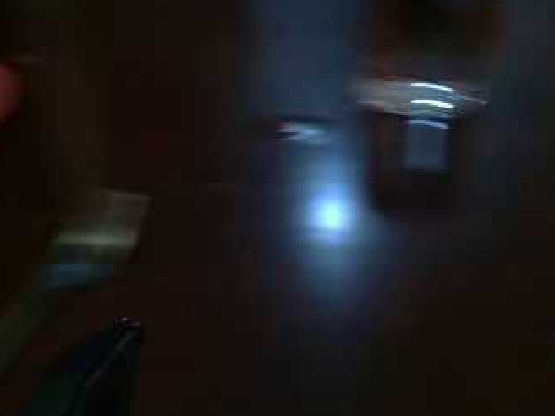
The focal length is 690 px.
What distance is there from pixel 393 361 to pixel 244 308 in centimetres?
6.0

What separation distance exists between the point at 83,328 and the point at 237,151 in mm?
158

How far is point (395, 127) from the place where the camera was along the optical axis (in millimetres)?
403

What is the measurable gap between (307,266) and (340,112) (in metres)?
0.157

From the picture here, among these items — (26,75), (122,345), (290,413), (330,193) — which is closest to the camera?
(122,345)

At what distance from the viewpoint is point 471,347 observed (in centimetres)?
23.9

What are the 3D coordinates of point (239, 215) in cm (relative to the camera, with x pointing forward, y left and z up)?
(32.2, 1.8, -0.4)

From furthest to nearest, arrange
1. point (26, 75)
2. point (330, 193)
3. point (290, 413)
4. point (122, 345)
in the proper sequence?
point (26, 75) → point (330, 193) → point (290, 413) → point (122, 345)

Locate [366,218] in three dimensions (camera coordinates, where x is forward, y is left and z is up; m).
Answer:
(0.318, -0.041, -0.005)

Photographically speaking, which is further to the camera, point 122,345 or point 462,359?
point 462,359

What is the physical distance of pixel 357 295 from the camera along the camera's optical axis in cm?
26.7

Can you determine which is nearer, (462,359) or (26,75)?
(462,359)

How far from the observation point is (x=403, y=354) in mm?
237

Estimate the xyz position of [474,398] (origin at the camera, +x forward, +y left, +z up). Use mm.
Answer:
(217, -63, -61)

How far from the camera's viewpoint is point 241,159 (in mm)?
370

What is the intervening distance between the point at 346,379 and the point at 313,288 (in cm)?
5.3

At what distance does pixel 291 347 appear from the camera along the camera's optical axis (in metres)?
0.240

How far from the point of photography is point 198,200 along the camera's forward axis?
33.4cm

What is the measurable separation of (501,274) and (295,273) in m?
0.083

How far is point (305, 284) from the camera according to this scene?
0.273 metres

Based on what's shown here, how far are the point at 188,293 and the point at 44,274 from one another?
6.1cm

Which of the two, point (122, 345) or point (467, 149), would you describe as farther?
point (467, 149)

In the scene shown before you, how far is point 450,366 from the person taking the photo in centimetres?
23.1
